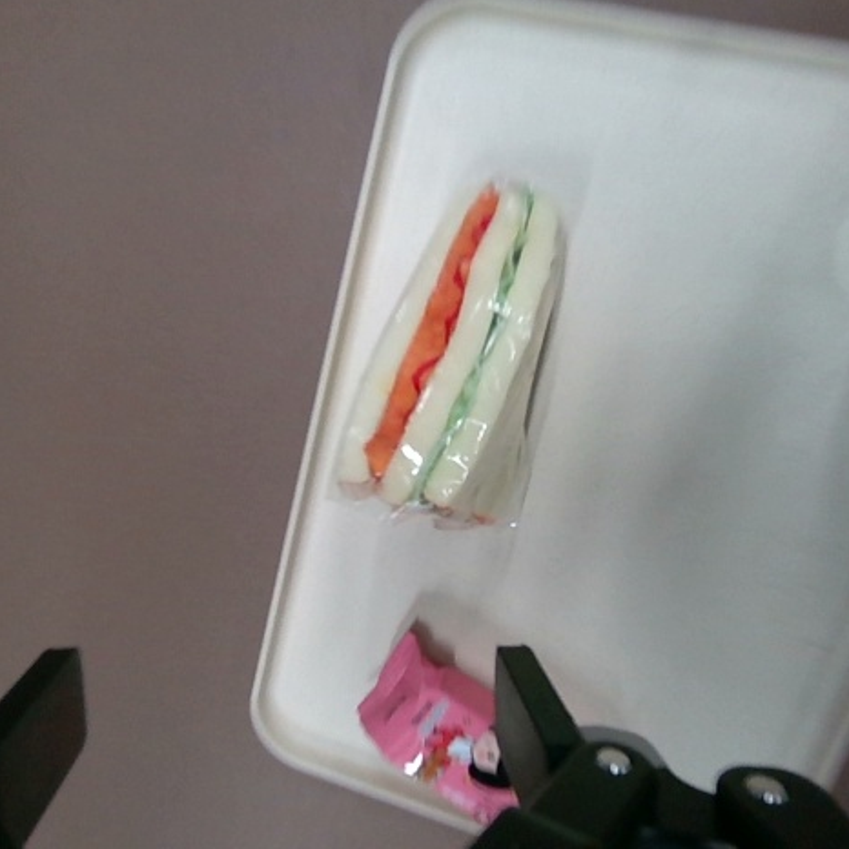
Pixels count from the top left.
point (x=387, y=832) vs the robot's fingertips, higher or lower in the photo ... lower
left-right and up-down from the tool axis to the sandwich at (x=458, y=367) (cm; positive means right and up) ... +5.2, +5.6
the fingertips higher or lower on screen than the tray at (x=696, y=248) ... lower
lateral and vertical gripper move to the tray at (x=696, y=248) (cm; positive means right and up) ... +15.4, +10.3
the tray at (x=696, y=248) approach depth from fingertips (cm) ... 14.3
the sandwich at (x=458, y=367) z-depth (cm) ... 25.6
